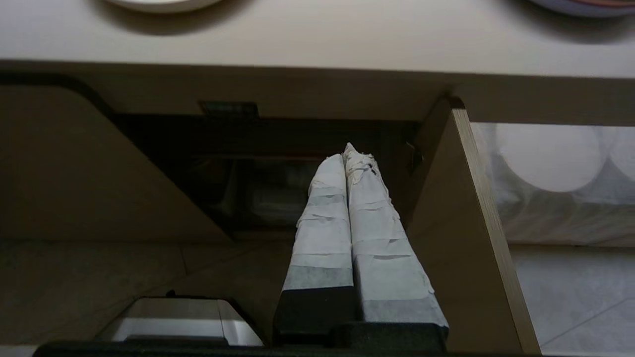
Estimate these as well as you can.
(1) Check whether the distance from the camera to the dark open cabinet at pixel (258, 188) is below 200 cm.
Solution: yes
(2) How far is pixel (165, 182) from me, looking through this camera, in cm? Round it.
Solution: 57 cm
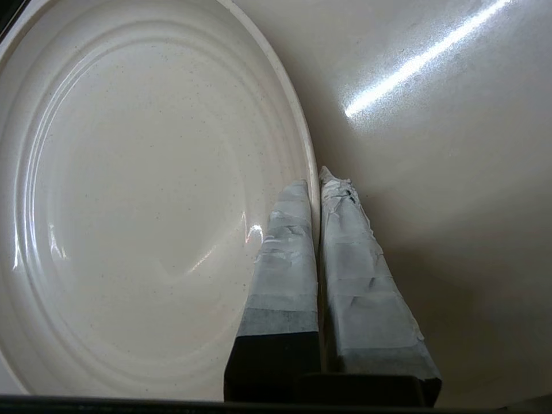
(3) Check whether the distance from the camera to the dish at pixel (115, 202) is below 31 cm.
Solution: yes
(4) How far is pixel (200, 144) from me, looking through this camera, in cm? Round it.
Solution: 18 cm
